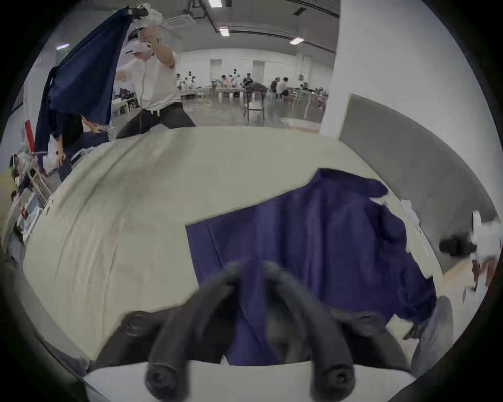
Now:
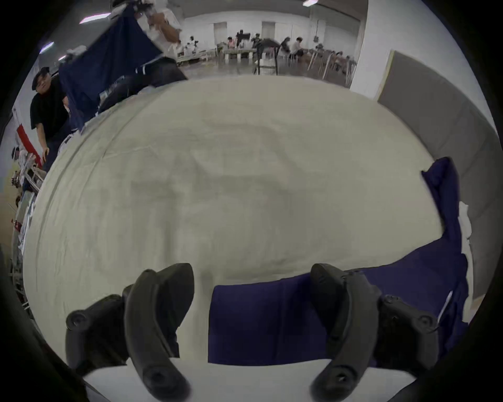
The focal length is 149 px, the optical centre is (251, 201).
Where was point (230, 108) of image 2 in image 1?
[227, 154]
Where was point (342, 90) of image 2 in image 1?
[305, 134]
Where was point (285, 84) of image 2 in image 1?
[261, 136]
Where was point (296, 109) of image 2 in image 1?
[263, 155]
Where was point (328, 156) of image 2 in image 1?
[273, 178]
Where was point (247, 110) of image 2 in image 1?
[236, 156]
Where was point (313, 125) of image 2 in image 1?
[270, 164]
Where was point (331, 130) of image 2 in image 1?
[280, 165]
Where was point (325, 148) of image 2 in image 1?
[273, 174]
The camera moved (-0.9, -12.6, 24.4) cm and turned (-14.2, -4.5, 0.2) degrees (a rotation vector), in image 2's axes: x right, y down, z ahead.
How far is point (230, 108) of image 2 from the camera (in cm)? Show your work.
Match in image 1: (227, 154)
Lens distortion: too large to triangulate
Depth ≈ 28.7 cm
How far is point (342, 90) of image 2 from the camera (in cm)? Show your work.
Match in image 1: (305, 134)
Lens distortion: too large to triangulate
Depth ≈ 49.8 cm
